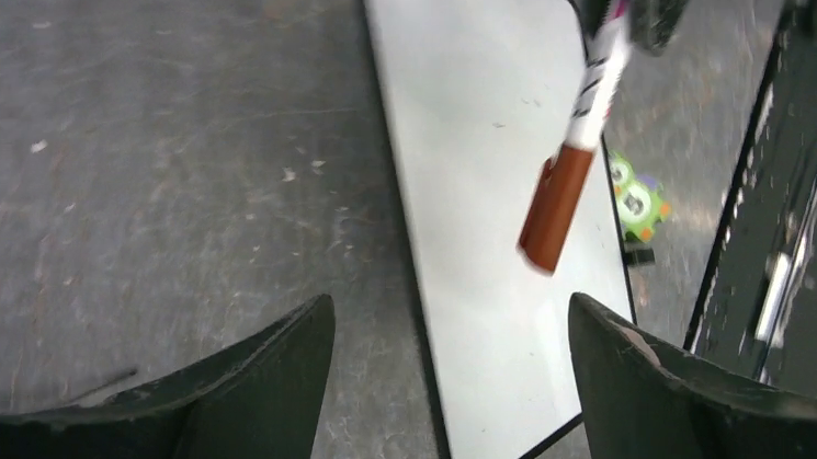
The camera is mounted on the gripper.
**Tool tip moves 10 millimeters along its heading. Still short of the marker near [566, 168] afterwards?**
Yes

**Give the lateral move that would center the gripper on the marker near [566, 168]. Roughly is fine.**
36 millimeters to the right

